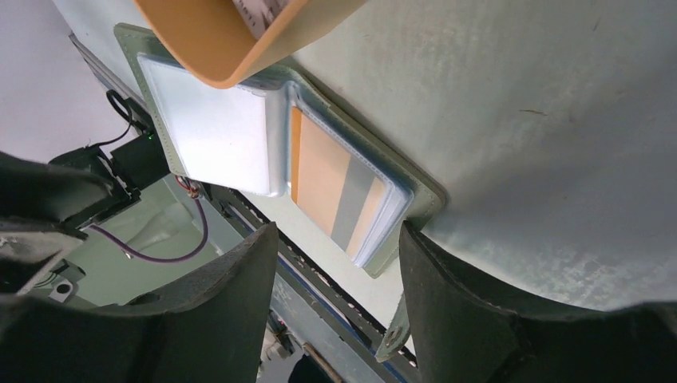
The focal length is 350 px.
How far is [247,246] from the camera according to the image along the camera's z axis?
0.113 meters

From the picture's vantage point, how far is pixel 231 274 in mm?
89

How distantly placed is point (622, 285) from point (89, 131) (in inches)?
33.57

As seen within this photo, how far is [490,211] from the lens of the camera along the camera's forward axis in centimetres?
11.4

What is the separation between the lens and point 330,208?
0.185m

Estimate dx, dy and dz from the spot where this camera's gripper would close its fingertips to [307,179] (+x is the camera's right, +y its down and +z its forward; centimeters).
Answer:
(-1.6, -2.3, 3.4)

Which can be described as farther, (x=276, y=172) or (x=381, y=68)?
(x=276, y=172)

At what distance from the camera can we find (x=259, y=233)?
5.11 inches

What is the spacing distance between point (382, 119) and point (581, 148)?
0.064 meters

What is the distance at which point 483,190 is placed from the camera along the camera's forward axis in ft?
0.362

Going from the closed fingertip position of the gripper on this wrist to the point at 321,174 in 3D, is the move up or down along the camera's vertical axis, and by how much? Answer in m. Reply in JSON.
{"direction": "up", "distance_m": 0.025}

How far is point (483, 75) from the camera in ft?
0.287

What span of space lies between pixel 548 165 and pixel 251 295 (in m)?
0.090

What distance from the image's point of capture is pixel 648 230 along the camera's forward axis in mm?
80

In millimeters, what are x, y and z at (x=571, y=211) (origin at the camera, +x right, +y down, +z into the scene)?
(62, 5, 92)

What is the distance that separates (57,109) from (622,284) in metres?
0.825

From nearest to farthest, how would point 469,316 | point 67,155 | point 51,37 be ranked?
1. point 469,316
2. point 67,155
3. point 51,37

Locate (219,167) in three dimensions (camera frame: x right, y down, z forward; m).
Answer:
(-0.071, -0.014, 0.200)

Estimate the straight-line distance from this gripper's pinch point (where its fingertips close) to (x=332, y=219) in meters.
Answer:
0.043

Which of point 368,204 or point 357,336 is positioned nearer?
point 368,204

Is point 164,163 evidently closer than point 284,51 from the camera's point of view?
No

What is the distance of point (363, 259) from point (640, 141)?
144 mm

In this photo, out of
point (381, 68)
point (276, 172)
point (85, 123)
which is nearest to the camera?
point (381, 68)

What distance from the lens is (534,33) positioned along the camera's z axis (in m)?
0.073

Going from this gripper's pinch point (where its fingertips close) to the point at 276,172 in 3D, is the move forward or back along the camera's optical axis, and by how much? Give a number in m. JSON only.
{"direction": "forward", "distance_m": 0.047}

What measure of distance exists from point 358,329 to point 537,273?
241 millimetres

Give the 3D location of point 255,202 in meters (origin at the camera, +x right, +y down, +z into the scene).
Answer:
(-0.083, 0.010, 0.333)
